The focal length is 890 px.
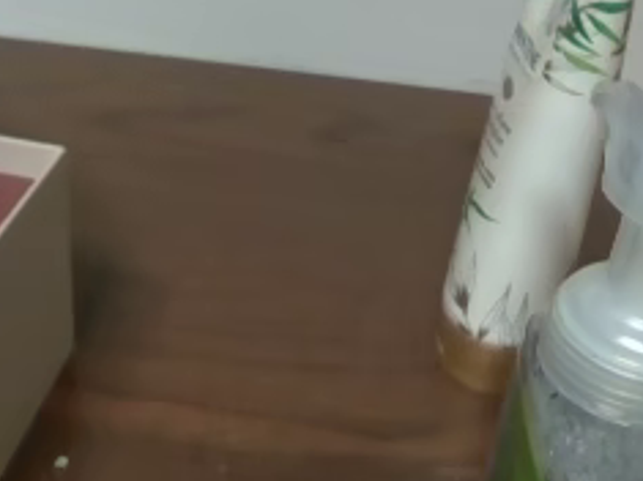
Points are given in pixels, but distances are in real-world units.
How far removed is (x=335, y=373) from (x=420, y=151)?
20.4 centimetres

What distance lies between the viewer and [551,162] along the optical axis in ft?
0.981

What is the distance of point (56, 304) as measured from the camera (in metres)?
0.325

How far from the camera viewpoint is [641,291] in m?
0.190

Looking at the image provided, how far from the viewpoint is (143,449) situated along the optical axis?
322 mm

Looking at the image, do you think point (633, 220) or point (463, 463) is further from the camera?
point (463, 463)

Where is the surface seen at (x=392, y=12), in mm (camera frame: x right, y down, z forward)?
(47, -150, 576)

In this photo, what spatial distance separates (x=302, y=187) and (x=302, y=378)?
0.148 metres

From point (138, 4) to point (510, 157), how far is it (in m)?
0.357

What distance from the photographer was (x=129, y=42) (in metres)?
0.599

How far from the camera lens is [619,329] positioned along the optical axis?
192 mm

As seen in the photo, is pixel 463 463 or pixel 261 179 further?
pixel 261 179

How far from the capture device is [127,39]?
0.598 meters

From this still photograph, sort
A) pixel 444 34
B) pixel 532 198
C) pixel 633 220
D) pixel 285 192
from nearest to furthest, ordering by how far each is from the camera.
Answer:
1. pixel 633 220
2. pixel 532 198
3. pixel 285 192
4. pixel 444 34

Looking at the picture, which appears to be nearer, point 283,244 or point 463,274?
point 463,274

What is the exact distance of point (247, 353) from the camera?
368mm

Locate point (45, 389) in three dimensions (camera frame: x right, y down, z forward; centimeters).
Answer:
(-10.1, 5.4, 33.0)

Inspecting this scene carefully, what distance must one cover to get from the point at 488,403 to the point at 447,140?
0.226 meters

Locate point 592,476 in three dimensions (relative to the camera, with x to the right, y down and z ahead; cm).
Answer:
(5.9, 5.1, 19.4)

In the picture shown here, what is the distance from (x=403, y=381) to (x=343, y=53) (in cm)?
29.7

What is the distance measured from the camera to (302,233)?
0.445m

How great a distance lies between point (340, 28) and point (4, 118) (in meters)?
0.221

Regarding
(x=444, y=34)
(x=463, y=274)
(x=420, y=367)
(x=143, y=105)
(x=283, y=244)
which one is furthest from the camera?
(x=444, y=34)
